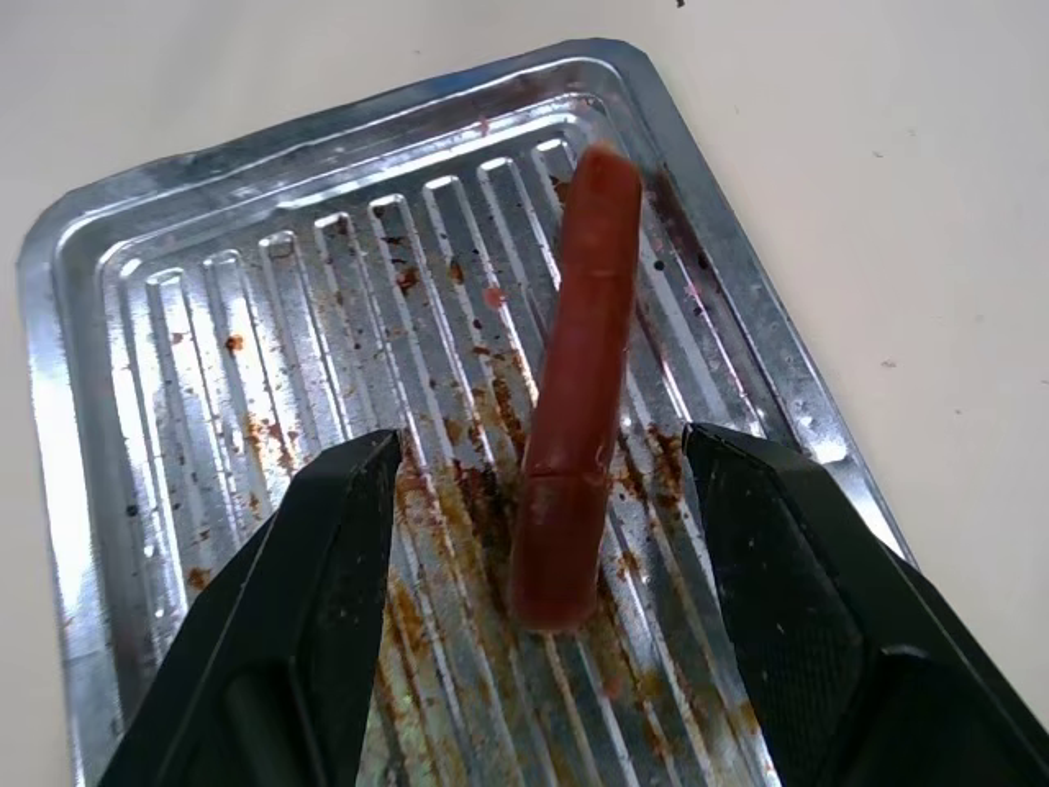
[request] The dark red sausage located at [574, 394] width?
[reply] 1.4 centimetres
